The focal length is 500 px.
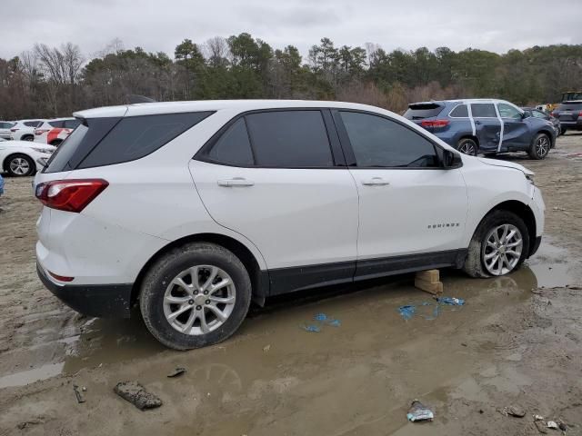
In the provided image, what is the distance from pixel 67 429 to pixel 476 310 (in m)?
3.07

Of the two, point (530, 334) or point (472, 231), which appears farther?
point (472, 231)

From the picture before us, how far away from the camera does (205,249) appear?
11.0 ft

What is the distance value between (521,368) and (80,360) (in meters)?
2.92

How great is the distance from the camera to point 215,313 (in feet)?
11.5

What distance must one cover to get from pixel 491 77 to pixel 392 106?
31271mm

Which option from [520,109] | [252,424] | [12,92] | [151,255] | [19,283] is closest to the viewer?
[252,424]

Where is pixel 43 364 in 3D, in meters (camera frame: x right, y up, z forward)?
(-1.68, -1.00, 3.38)

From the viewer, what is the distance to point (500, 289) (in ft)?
14.8

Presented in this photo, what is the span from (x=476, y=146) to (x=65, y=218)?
11.5 m

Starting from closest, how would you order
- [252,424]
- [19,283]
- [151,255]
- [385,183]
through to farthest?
1. [252,424]
2. [151,255]
3. [385,183]
4. [19,283]

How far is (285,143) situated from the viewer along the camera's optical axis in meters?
3.70

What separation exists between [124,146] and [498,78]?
241ft

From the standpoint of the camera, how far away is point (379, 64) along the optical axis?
74062mm

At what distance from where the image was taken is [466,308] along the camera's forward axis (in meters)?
4.12

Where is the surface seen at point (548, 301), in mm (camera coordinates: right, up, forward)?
(2187, -706, 4227)

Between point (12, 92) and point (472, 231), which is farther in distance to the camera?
point (12, 92)

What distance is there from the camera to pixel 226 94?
5619cm

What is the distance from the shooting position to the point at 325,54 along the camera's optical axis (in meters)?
77.7

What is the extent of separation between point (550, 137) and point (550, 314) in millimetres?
11924

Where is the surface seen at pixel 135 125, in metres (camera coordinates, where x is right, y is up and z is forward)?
(-1.03, 0.61, 3.32)

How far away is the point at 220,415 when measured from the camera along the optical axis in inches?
109

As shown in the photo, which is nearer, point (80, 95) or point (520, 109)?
point (520, 109)
